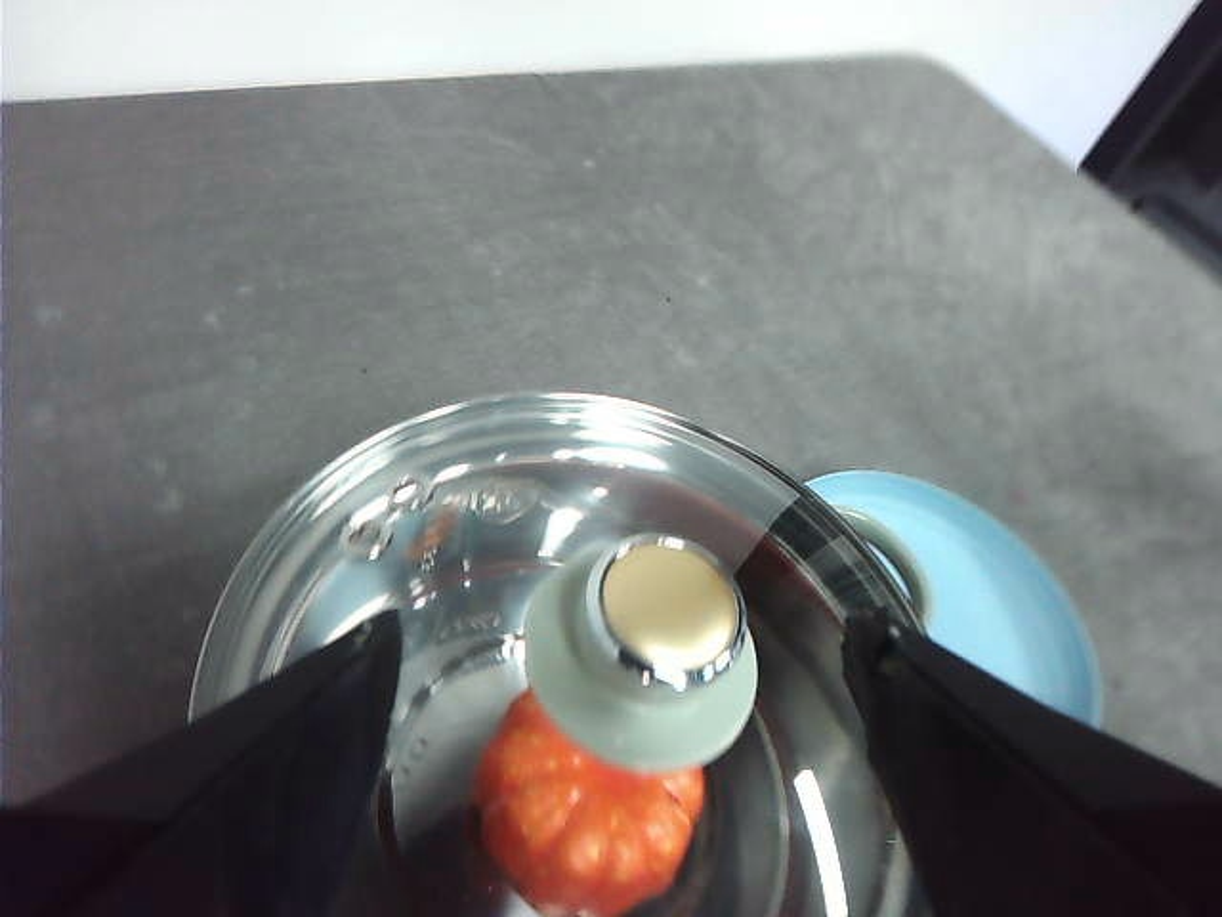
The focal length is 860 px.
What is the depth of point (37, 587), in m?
0.383
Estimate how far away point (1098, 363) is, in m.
0.718
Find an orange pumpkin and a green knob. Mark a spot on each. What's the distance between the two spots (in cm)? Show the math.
Orange pumpkin: pixel (583, 833), depth ~ 26.2 cm
Green knob: pixel (659, 639), depth ~ 22.7 cm
Offset in the image plane ~ 6.9 cm
Depth offset = 26.2 - 22.7 = 3.5 cm
Straight-line distance = sqrt(offset in the image plane**2 + depth offset**2) = sqrt(6.9**2 + 3.5**2) = 7.7 cm
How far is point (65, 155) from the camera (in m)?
0.555
